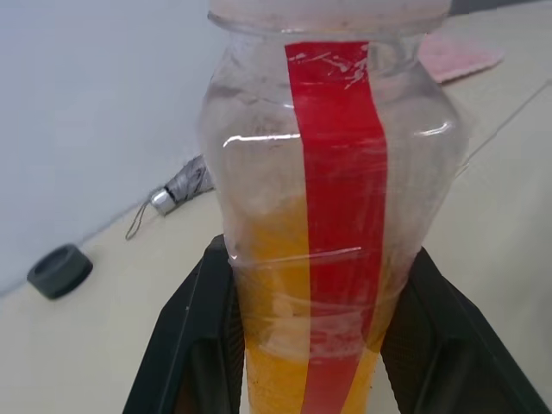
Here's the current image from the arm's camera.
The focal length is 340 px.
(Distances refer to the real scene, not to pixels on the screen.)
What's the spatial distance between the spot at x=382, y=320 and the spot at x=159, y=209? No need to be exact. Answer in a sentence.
A string stretched from the spot at x=382, y=320 to the spot at x=159, y=209 would measure 17 in.
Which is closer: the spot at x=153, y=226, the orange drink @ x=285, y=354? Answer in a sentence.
Of the spot at x=153, y=226 and the orange drink @ x=285, y=354, the one in front from the camera's view is the orange drink @ x=285, y=354.
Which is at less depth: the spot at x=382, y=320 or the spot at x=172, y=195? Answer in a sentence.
Of the spot at x=382, y=320 and the spot at x=172, y=195, the shallower in depth is the spot at x=382, y=320.
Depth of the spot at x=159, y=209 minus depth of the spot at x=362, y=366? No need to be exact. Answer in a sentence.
The depth gap between the spot at x=362, y=366 and the farther spot at x=159, y=209 is 15 in.
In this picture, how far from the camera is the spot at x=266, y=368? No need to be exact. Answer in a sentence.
From where the picture was taken, the spot at x=266, y=368 is about 3 in away.
